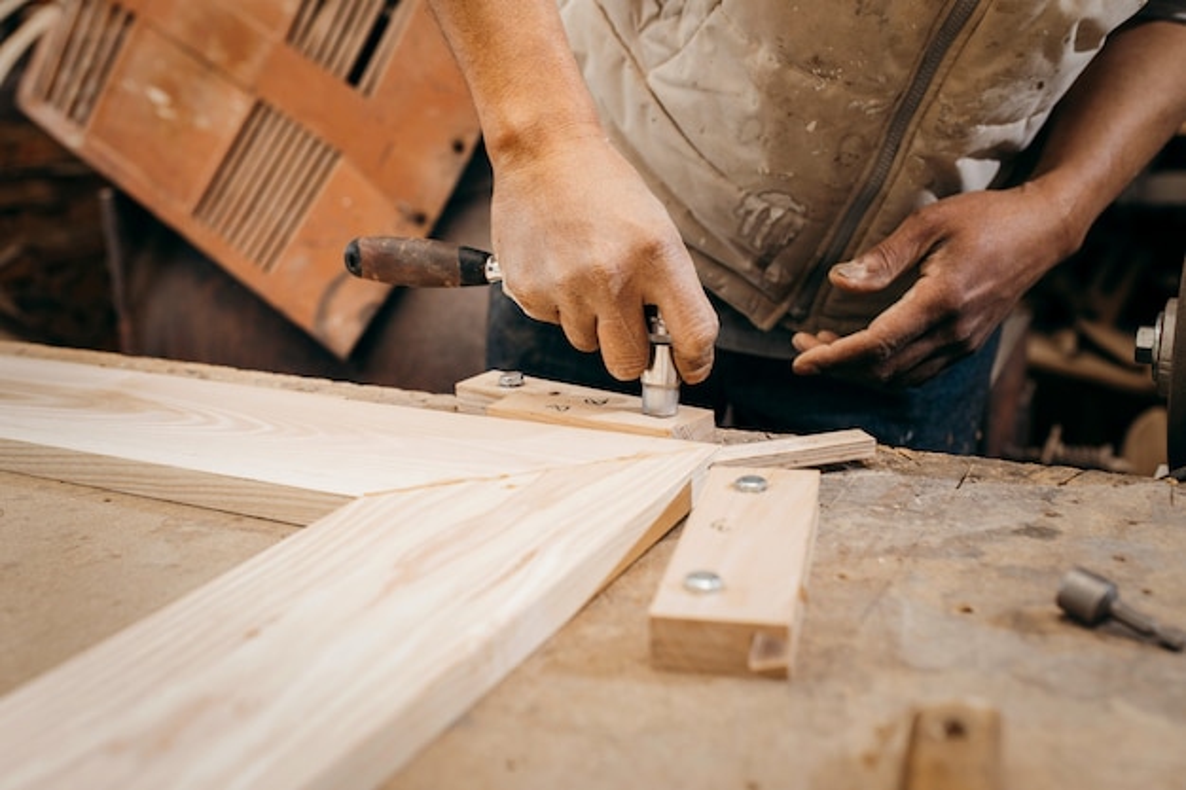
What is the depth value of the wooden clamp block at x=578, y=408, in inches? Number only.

38

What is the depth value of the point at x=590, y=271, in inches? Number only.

36

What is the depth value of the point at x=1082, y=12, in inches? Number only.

38

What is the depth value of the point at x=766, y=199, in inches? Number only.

41

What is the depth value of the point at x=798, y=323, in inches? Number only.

44

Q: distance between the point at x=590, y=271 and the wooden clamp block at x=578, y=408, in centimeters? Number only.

10

